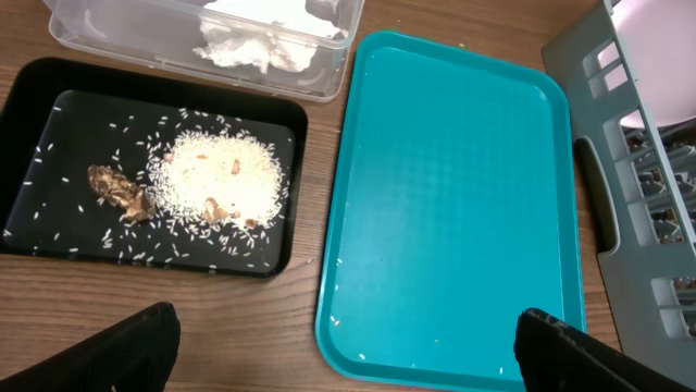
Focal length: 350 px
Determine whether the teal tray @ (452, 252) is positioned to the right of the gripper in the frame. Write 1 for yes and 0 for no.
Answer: 1
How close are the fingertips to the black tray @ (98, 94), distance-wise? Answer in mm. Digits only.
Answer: 401
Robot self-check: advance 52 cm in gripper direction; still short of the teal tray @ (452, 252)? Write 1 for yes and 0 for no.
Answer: 0
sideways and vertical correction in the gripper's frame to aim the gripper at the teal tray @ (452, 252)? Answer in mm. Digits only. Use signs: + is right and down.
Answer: [118, 160]
